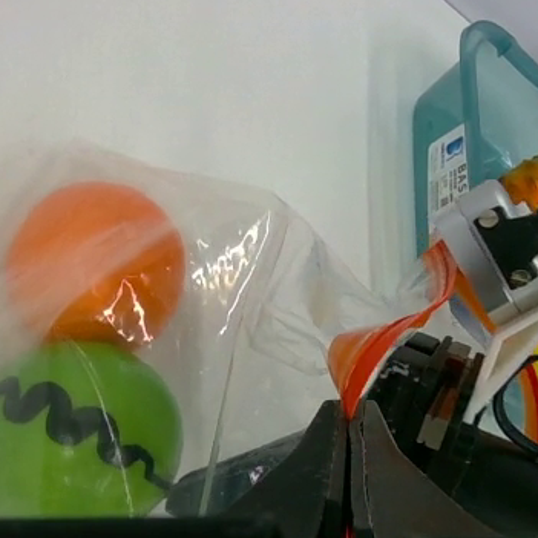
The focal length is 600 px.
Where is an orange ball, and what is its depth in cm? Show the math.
Position in the image: (97, 253)
Endpoints: (8, 254), (184, 271)
Size in the image = √((184 - 8)² + (271 - 254)²) = 177 px
Real size ≈ 8.7 cm
Depth = focal length · real size / size in the image = 600 · 8.7 / 177 = 29.5 cm
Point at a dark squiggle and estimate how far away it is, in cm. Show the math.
Position in the image: (69, 423)
Endpoints: (74, 445), (91, 406)
Size in the image = √((91 - 74)² + (445 - 406)²) = 43 px
Real size ≈ 1.7 cm
Depth = focal length · real size / size in the image = 600 · 1.7 / 43 = 23.7 cm
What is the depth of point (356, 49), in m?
0.521
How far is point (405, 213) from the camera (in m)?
0.516
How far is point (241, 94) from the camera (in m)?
0.414
